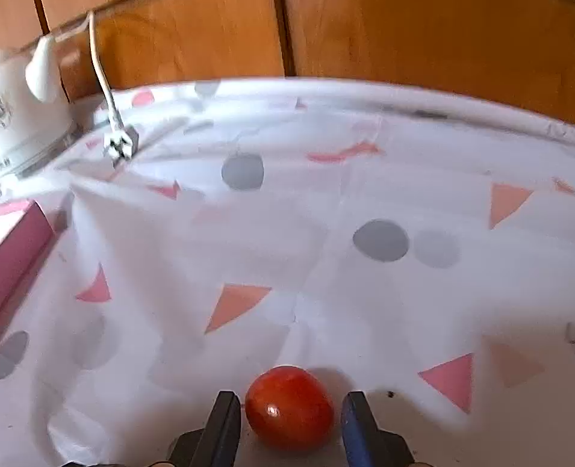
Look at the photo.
Q1. camera to the spot at pixel 299,235 distance pls
A1. 20.2 cm

Q2. Estimate how far the spot at pixel 127,15 lies from the spot at pixel 379,296 in the physical scene.
A2. 43.9 cm

Q3. what's the real distance the spot at pixel 268,120 to the spot at pixel 526,254
A3. 24.0 cm

Q4. For the spot at pixel 526,254 and the spot at pixel 481,70, which is farther from the camera?
A4. the spot at pixel 481,70

Q5. Am I right that the spot at pixel 443,215 is closer to the camera than the spot at pixel 268,120, or not?
A5. yes

Q6. Can you tell me which is farther away, the spot at pixel 127,15 or the spot at pixel 379,296?
A6. the spot at pixel 127,15

